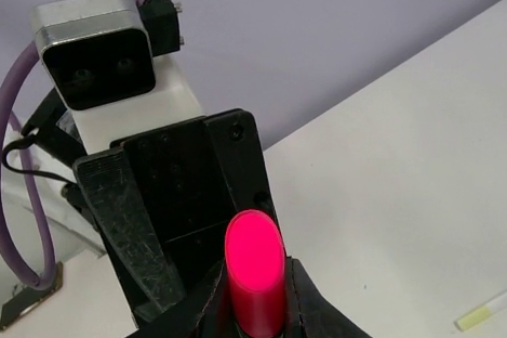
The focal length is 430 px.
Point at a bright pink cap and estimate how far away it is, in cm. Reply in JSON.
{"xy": [255, 258], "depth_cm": 11.9}
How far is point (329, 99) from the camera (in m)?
0.727
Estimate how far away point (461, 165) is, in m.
0.503
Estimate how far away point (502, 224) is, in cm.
43.3
